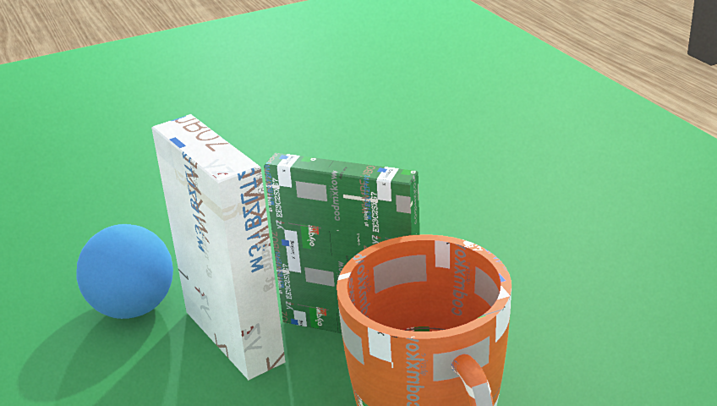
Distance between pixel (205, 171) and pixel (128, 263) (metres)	0.11 m
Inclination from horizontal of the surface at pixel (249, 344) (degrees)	90°
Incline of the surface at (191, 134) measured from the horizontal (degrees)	0°
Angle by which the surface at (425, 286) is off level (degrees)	87°
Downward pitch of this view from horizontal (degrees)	31°
